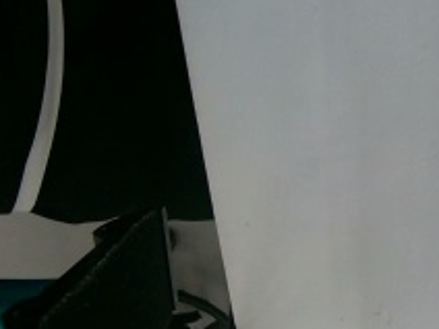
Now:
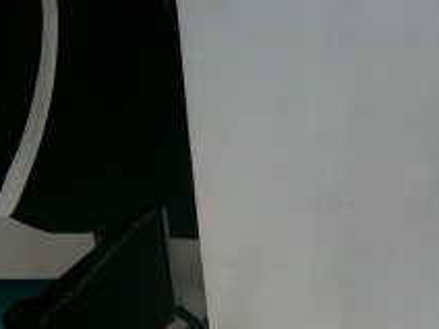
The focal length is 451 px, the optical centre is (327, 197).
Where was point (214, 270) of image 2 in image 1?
[229, 233]
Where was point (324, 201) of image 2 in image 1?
[331, 154]
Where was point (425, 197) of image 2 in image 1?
[432, 141]
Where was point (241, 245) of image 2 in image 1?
[253, 205]
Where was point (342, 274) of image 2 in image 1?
[356, 227]
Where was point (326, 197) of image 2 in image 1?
[332, 149]
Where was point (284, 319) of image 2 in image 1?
[302, 278]
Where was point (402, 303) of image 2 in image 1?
[419, 252]
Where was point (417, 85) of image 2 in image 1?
[413, 26]
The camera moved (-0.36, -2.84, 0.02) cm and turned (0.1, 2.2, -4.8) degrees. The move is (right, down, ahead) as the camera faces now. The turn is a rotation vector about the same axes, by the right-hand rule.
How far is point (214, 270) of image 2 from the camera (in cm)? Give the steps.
Same point in image 1: (229, 233)
Lens distortion: small
Corrected for the turn = (229, 233) rotated by (-0.1, -2.2, 4.8) degrees = (208, 225)
Disparity in y = 225 − 270 = -45 px
Pixels from centre = 225 − 197 = 28 px
Depth = (focal length × move down − pixels from centre × move ahead) ÷ disparity = (451 × (-2.84) − 28 × 0.02) ÷ (-45) = (-1280.84 − 0.56) ÷ (-45) = -1281.4 ÷ (-45) = 28.5 cm
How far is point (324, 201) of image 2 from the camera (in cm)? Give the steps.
Same point in image 1: (331, 154)
Lens distortion: small
Corrected for the turn = (331, 154) rotated by (-0.1, -2.2, 4.8) degrees = (317, 155)
Disparity in y = 155 − 201 = -46 px
Pixels from centre = 155 − 197 = -42 px
Depth = (focal length × move down − pixels from centre × move ahead) ÷ disparity = (451 × (-2.84) − (-42) × 0.02) ÷ (-46) = (-1280.84 − (-0.84)) ÷ (-46) = -1280 ÷ (-46) = 27.8 cm
